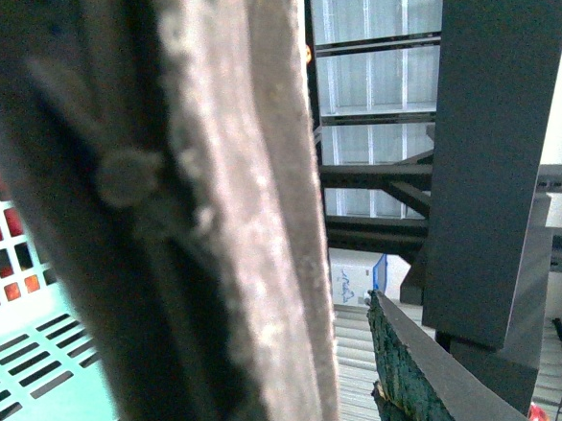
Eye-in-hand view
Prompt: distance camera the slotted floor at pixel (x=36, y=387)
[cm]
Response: Roughly 25 centimeters.

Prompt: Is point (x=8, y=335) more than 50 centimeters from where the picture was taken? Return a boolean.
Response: False

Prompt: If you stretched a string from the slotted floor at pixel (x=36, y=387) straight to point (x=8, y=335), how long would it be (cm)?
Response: Roughly 6 centimeters.

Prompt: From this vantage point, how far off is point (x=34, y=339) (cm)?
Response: Roughly 29 centimeters.

